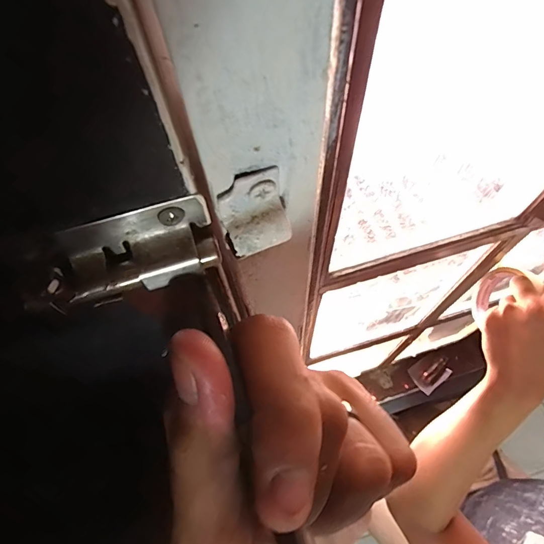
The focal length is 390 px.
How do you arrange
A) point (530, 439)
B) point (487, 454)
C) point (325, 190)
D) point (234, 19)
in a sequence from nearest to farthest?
point (234, 19) → point (325, 190) → point (487, 454) → point (530, 439)

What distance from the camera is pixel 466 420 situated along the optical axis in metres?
0.480

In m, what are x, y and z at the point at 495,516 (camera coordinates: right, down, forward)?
(0.444, 0.484, 0.778)

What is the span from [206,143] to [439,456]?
54.8cm

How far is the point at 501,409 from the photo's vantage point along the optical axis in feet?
1.481

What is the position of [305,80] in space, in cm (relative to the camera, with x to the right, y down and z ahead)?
(0.6, -3.6, 7.3)

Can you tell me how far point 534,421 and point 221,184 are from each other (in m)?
1.916

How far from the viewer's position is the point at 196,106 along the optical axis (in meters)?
0.070

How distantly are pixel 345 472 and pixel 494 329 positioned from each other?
40.9 centimetres

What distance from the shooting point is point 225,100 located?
0.071 m

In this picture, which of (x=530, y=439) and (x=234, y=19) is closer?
(x=234, y=19)

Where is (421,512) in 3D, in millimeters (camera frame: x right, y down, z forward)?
(208, 335, 548)

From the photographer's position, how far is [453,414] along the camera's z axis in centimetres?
51.6

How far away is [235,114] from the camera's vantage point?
0.075 m

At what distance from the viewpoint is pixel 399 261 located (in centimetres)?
41.7

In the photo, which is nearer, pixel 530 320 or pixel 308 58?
pixel 308 58

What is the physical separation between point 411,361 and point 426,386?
0.097 m

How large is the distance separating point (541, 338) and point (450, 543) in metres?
0.324

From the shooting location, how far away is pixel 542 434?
151.5 centimetres

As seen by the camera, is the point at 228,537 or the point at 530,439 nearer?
the point at 228,537

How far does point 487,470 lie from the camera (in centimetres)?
107.5

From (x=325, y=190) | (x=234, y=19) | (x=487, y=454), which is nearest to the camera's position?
(x=234, y=19)
